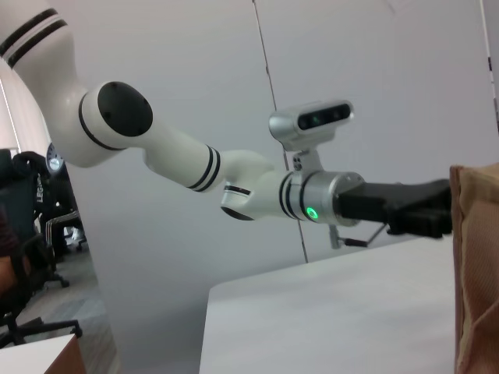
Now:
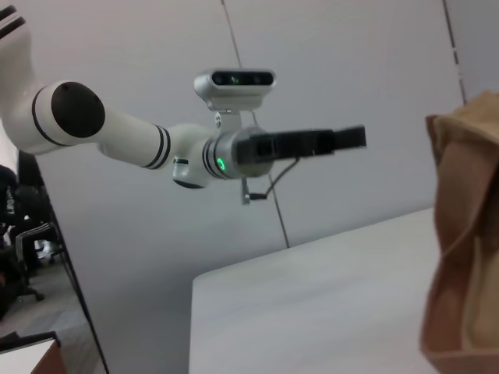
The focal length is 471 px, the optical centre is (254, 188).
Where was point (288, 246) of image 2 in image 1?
[307, 261]
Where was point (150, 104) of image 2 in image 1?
[176, 114]
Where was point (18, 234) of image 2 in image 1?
[48, 220]
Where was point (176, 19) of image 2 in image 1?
[206, 30]
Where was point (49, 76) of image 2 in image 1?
[79, 83]
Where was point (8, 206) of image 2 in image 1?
[38, 194]
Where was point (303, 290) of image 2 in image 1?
[318, 314]
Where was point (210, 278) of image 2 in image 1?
[227, 291]
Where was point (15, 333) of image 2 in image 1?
[39, 318]
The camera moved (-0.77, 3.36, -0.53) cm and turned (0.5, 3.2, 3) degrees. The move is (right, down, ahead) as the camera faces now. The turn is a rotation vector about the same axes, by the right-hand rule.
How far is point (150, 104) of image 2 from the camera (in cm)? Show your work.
Same point in image 1: (176, 114)
Lens distortion: small
Corrected for the turn = (176, 114) rotated by (-0.5, -3.2, -3) degrees = (145, 122)
Disparity in y = 122 - 104 = 18 px
Pixels from centre = 122 - 188 = -66 px
Depth = (focal length × move down - pixels from centre × move ahead) / disparity = (471 × 3.36 - (-66) × (-0.53)) / 18 = (1582.56 - 34.98) / 18 = 1547.58 / 18 = 86.0 cm
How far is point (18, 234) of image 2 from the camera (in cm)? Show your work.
Same point in image 1: (48, 220)
Lens distortion: small
Corrected for the turn = (48, 220) rotated by (-0.5, -3.2, -3) degrees = (18, 237)
Disparity in y = 237 - 234 = 3 px, too small to triangulate
Estimated depth ≈ 446.9 cm
